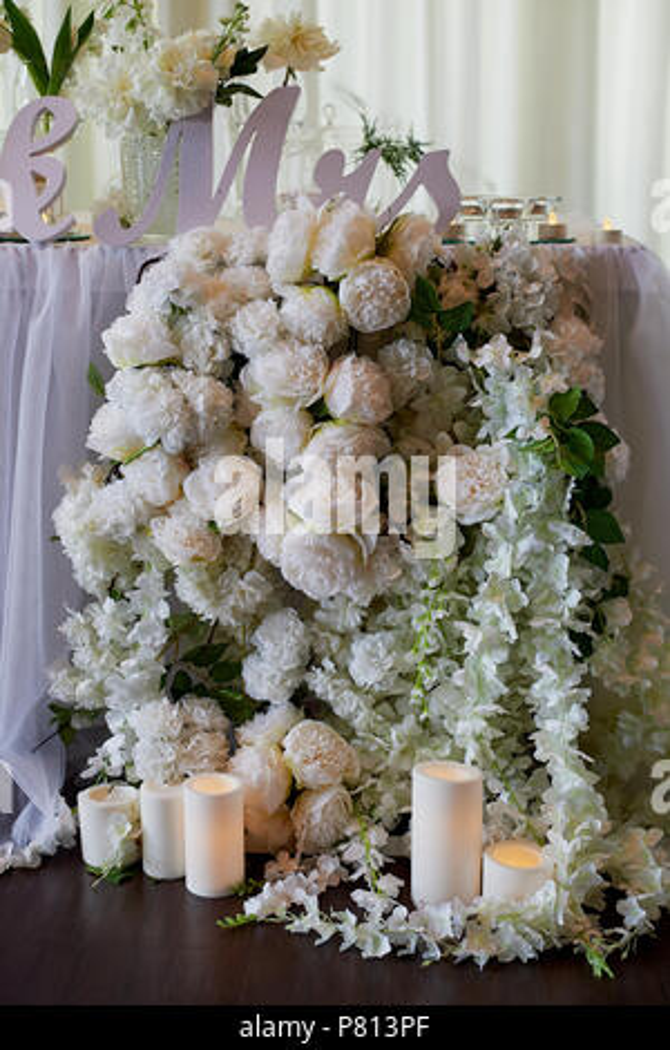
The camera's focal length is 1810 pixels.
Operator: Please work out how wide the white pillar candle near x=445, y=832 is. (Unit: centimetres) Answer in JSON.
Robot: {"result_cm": 7.9}
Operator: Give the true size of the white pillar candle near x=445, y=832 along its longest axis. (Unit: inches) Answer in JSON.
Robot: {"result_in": 6.2}
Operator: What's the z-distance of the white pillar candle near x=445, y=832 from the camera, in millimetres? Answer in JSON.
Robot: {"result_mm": 2046}
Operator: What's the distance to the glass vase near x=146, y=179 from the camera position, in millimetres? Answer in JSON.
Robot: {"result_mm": 2285}
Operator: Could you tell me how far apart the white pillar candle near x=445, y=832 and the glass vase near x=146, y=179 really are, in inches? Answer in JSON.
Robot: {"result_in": 35.2}
